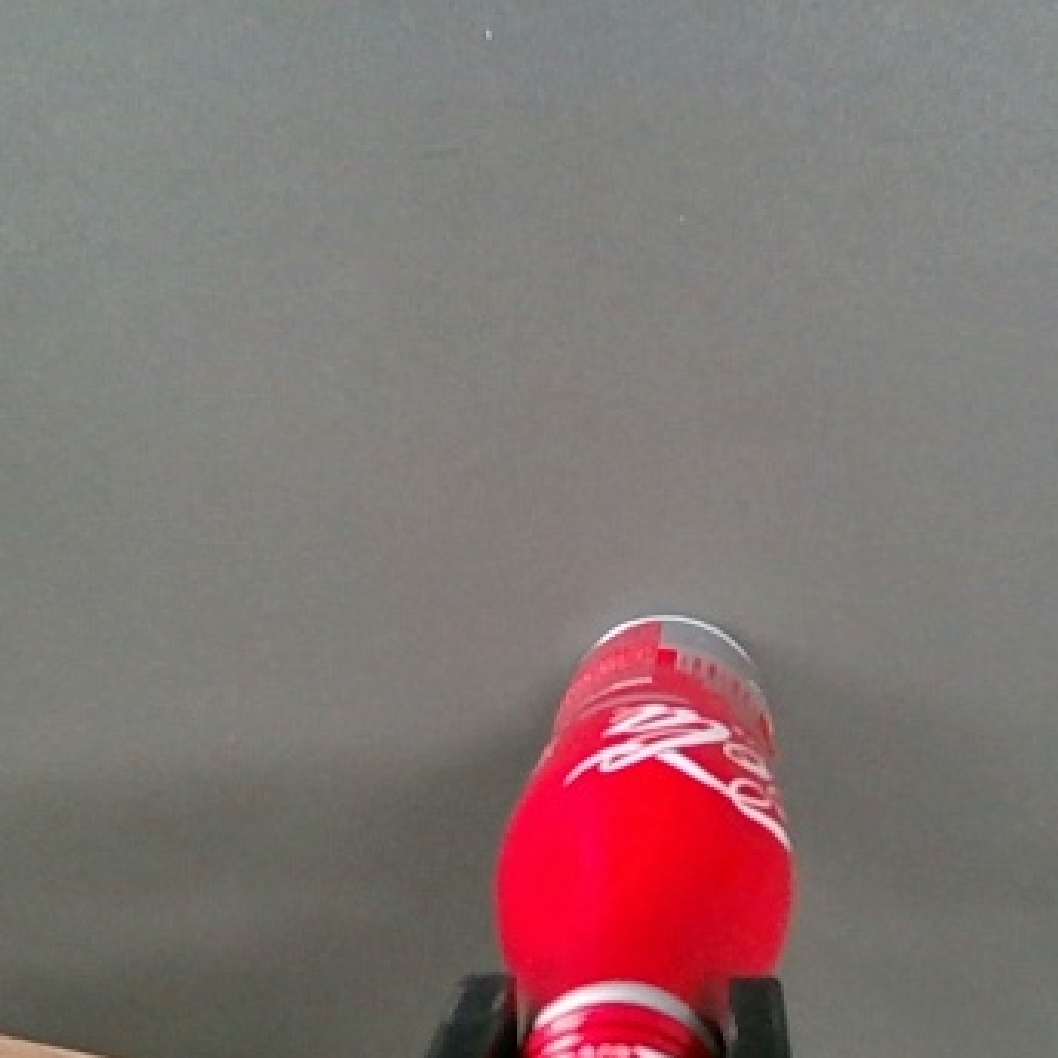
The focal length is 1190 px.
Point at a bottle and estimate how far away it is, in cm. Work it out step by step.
Pixel: (647, 856)
Opposite edges: (502, 951), (779, 951)
Size in the image = 779 - 502 = 277 px
Real size: about 4.2 cm
Depth = focal length * real size / size in the image = 1190 * 4.2 / 277 = 18.0 cm
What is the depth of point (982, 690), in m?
0.314
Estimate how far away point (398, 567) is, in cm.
30.1
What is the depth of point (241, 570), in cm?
30.0
